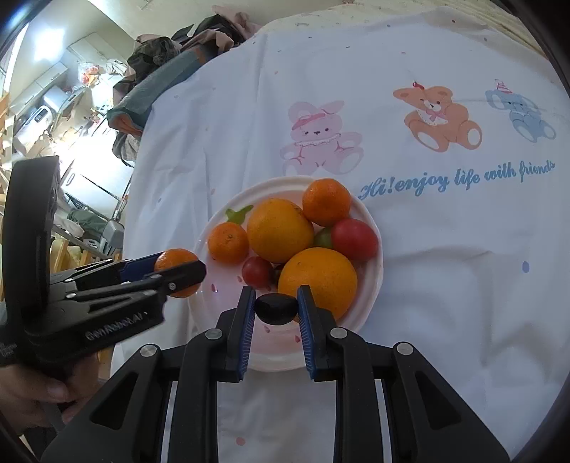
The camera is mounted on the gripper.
From the camera's point of view, is pixel x=258, y=378 or the dark grape at pixel x=277, y=309 farther away? Reply in plain English.
=> Pixel x=258, y=378 sits farther back.
What distance separates the big orange at pixel x=317, y=281 from the camera? Reply in plain English.
=> Somewhere near 14.5cm.
At what distance from the camera does pixel x=127, y=91 appear? Reply in plain English.
=> Somewhere near 54.9cm.
Pixel x=140, y=303 is how far from the camera? Reply in plain English.
=> Somewhere near 9.2cm.
Find which of pixel x=264, y=339 and pixel x=392, y=334 lies farther from the camera. Reply in plain English.
=> Probably pixel x=264, y=339.
